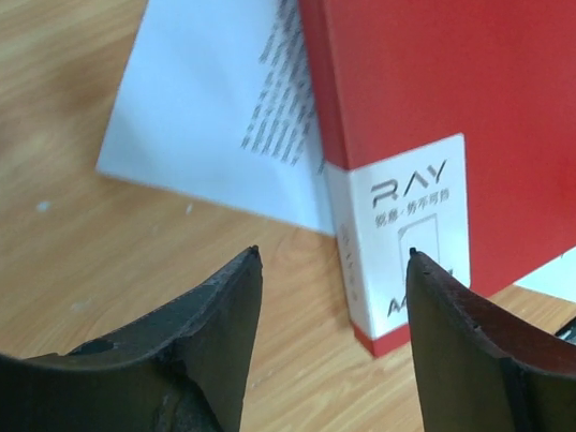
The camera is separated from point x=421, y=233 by 19.7 cm.
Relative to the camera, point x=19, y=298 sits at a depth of 17.0 cm.
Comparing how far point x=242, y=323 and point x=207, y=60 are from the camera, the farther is point x=207, y=60.
